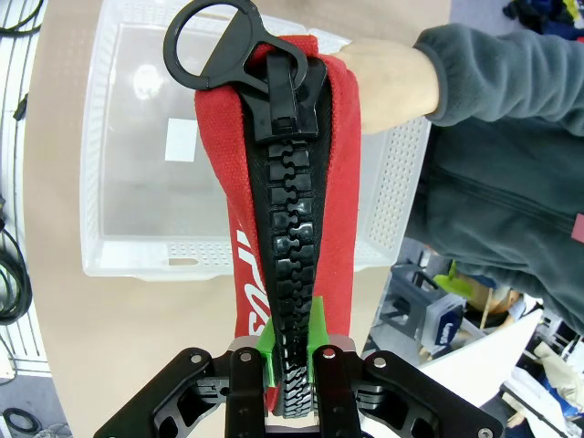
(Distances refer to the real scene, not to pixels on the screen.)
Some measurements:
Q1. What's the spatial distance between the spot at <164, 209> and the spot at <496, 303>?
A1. ~2055 millimeters

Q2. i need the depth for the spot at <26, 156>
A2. 291 millimeters from the camera.

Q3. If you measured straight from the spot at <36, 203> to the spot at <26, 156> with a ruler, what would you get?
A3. It's about 59 millimeters.

